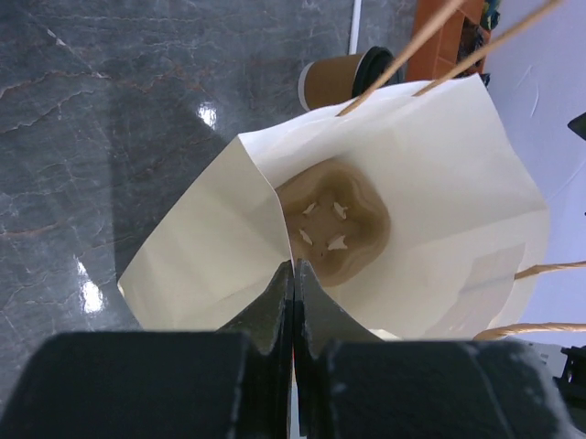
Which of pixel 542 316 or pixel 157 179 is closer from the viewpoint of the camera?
pixel 157 179

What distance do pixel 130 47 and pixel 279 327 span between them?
290 mm

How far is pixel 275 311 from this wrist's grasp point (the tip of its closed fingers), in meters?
0.059

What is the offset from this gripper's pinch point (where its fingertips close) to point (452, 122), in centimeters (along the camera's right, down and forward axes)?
(11.4, -9.1, 11.1)

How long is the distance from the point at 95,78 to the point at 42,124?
52 millimetres

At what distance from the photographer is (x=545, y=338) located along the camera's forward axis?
0.725m

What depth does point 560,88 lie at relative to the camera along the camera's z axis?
0.690 m

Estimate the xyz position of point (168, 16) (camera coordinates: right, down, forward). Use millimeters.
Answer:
(-109, -172, 298)

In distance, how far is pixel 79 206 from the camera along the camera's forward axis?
28.6 centimetres

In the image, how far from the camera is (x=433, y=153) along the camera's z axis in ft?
0.908

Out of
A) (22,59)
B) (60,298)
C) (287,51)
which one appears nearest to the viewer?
(22,59)

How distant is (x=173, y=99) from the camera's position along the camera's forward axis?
32.1cm

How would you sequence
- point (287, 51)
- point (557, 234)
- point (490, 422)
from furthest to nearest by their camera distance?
point (557, 234)
point (287, 51)
point (490, 422)

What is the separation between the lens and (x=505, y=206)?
260 mm

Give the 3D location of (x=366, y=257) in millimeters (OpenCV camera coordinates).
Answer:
(62, 33, 326)

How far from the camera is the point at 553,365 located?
43.7cm

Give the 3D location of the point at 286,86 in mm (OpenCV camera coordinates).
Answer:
(-14, -157, 418)

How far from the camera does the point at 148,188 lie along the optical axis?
32.6 cm

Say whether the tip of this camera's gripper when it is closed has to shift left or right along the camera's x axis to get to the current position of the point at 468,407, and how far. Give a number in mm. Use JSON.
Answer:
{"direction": "right", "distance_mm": 16}

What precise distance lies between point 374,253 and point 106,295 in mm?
245

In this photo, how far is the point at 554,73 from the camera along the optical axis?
693 millimetres

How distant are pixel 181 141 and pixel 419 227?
0.230m

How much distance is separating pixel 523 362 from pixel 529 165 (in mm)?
858

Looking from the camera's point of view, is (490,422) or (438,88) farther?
(438,88)

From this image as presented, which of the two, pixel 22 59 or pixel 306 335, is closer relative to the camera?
pixel 306 335

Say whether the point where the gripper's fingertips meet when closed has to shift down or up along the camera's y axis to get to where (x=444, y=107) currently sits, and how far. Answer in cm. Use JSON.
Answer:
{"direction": "up", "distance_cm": 10.0}

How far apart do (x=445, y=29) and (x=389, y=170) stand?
0.471 metres
